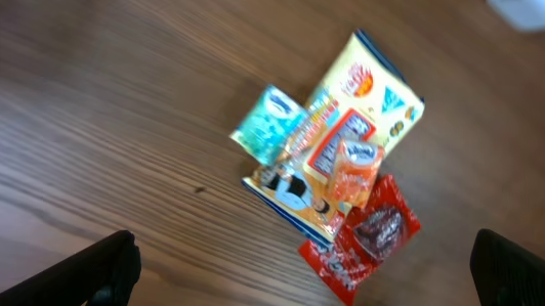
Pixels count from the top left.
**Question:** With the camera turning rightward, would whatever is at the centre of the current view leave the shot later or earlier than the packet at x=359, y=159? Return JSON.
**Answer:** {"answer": "earlier"}

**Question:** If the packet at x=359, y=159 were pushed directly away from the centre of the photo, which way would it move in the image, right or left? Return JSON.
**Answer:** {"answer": "right"}

